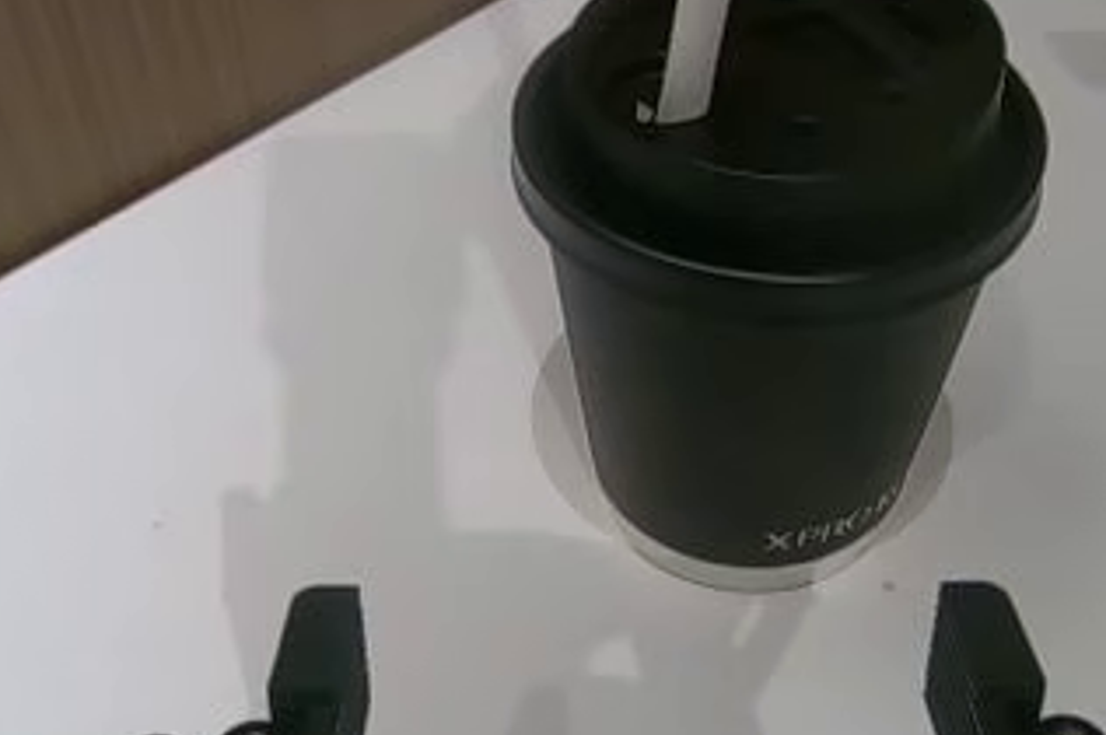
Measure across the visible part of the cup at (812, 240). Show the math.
Actual span ≈ 7.9 cm
Edge pixels: (562, 314), (1043, 174)
Span in the image = sqrt((1043 - 562)^2 + (314 - 174)^2) = 501 px
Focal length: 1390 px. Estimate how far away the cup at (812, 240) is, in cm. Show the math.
Depth = focal length * actual span / span in the image = 1390 * 7.9 / 501 = 21.9 cm
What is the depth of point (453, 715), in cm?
25.6
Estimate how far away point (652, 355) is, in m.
0.217
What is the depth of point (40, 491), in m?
0.302
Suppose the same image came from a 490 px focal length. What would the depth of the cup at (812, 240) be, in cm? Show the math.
Depth = focal length * actual span / span in the image = 490 * 7.9 / 501 = 7.7 cm
